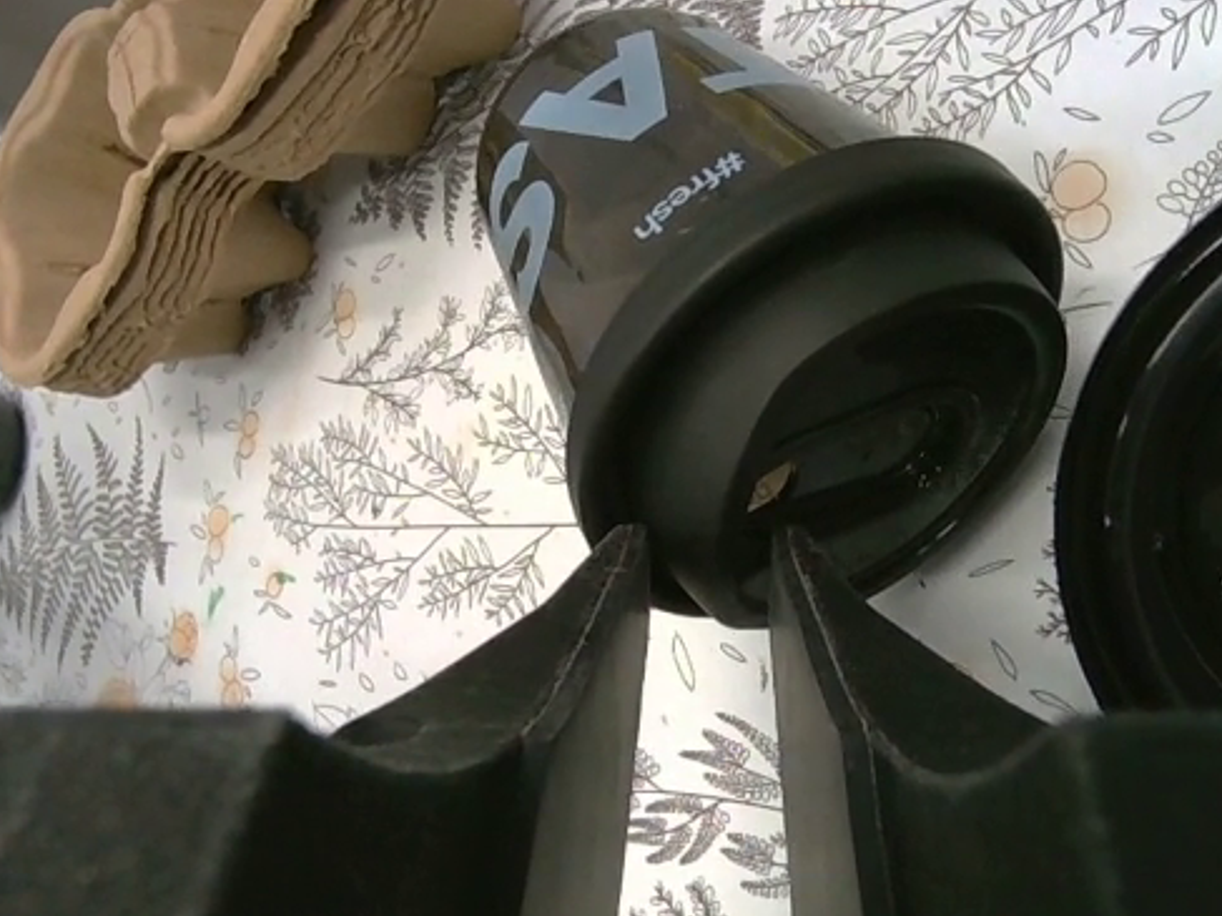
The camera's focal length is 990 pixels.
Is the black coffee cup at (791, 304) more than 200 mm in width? no
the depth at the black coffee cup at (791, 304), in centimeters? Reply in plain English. The black coffee cup at (791, 304) has a depth from the camera of 12.7 cm.
